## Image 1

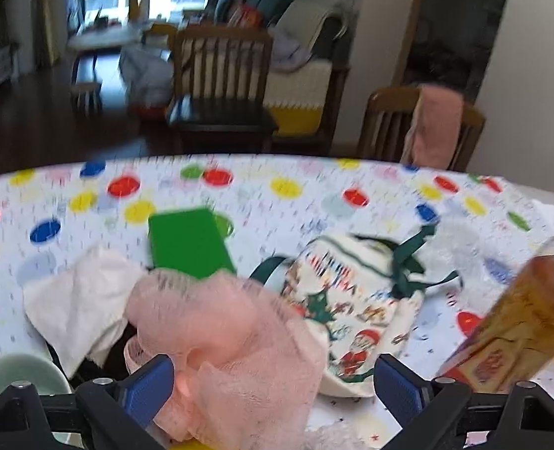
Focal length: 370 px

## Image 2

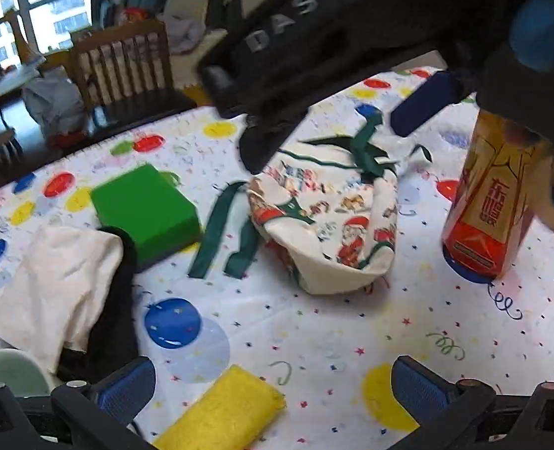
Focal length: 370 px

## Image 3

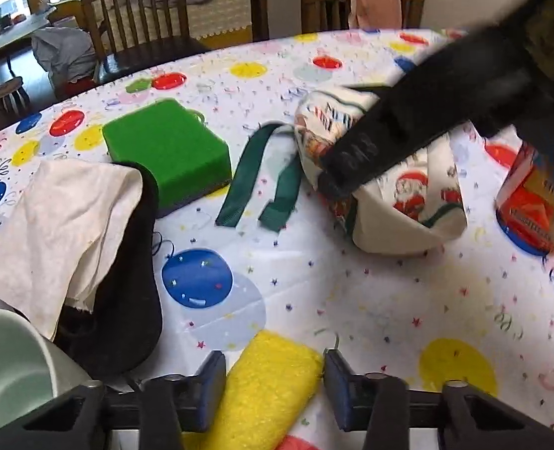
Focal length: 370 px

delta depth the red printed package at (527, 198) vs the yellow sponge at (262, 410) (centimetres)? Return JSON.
{"result_cm": 7}

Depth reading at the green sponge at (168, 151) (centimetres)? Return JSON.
{"result_cm": 25}

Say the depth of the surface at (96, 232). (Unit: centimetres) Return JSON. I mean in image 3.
{"result_cm": 17}

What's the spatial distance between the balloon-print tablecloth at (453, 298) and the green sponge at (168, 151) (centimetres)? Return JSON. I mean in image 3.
{"result_cm": 21}

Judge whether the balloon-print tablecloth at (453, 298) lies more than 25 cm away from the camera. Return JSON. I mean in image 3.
{"result": false}

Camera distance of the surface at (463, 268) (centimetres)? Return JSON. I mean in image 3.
{"result_cm": 21}

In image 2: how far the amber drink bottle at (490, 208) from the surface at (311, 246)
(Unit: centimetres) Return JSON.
{"result_cm": 13}

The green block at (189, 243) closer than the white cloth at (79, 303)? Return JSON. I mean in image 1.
{"result": false}

